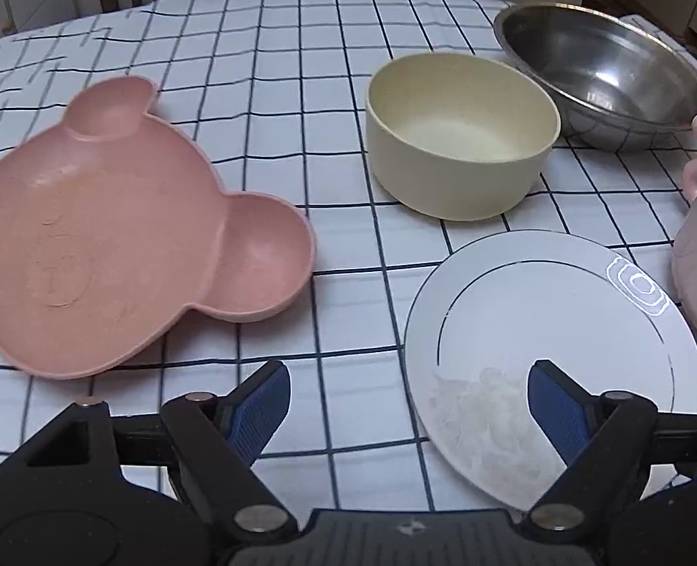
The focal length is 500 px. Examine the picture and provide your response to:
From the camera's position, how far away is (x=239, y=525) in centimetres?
6.1

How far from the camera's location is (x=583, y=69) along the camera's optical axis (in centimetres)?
38.0

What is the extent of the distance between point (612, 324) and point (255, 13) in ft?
1.387

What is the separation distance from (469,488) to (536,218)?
17.0 cm

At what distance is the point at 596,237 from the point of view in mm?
284

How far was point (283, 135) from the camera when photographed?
0.329 metres

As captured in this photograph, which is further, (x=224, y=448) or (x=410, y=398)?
(x=410, y=398)

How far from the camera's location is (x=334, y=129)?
334 mm

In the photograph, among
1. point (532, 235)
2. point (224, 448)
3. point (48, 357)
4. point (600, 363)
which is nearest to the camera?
point (224, 448)

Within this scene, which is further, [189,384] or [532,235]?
[532,235]

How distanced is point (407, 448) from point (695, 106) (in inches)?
13.11

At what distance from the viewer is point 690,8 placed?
5.983 feet

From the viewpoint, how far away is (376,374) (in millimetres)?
233

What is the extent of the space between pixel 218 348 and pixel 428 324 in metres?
0.102

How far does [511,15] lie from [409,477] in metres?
0.348

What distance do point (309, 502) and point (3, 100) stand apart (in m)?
0.424

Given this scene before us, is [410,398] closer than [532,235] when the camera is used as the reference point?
Yes

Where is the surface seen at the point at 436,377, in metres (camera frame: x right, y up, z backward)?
(0.039, -0.043, -0.226)

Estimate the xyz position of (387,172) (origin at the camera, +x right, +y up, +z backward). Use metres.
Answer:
(0.021, 0.061, -0.274)

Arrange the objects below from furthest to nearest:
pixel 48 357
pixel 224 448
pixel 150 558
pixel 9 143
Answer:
pixel 9 143, pixel 48 357, pixel 224 448, pixel 150 558

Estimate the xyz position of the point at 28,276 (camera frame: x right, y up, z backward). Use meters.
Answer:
(-0.187, 0.000, -0.251)

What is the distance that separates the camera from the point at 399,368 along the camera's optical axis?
0.235m

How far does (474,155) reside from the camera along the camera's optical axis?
1.038 feet
